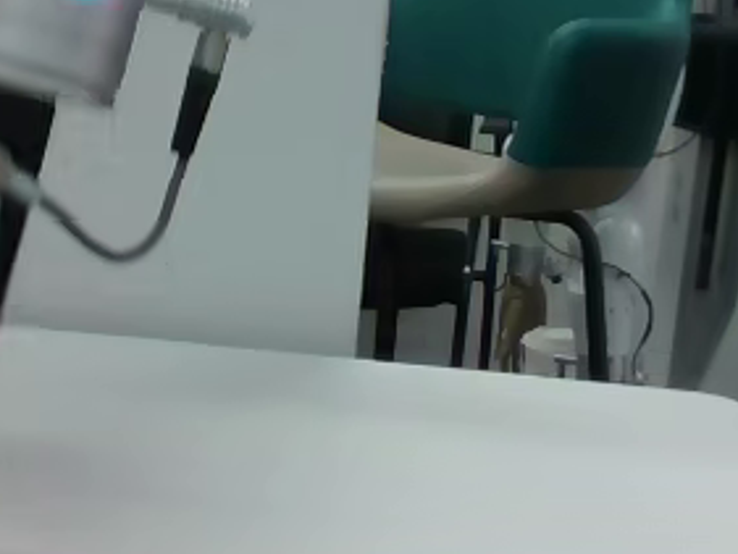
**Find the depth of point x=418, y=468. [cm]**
69.4

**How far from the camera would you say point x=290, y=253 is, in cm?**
85.9

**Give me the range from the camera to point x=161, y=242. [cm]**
85.8

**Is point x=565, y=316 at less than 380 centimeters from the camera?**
Yes

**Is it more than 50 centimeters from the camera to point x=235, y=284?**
Yes

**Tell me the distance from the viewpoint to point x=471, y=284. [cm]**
260.6

